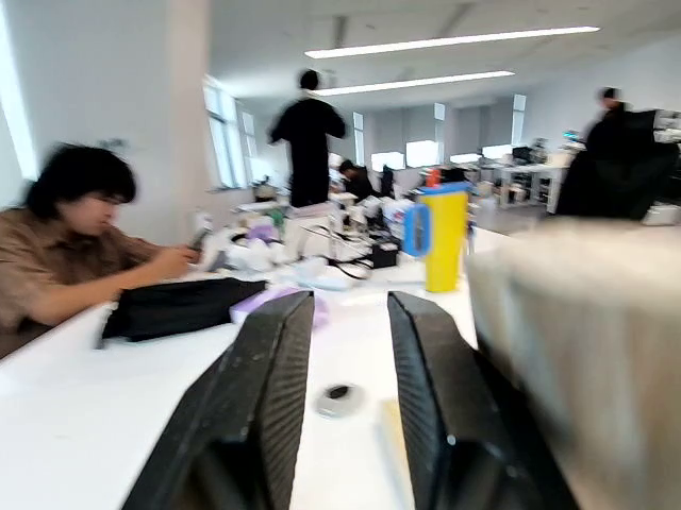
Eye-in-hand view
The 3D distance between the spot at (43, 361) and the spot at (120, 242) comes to 72.6 cm.
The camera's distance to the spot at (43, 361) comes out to 54.4 cm.
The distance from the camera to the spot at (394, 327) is 8.8 cm.
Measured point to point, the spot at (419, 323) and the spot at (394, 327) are 1.7 cm apart.
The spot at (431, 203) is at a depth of 58.3 cm.
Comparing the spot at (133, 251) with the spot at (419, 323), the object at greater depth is the spot at (133, 251).
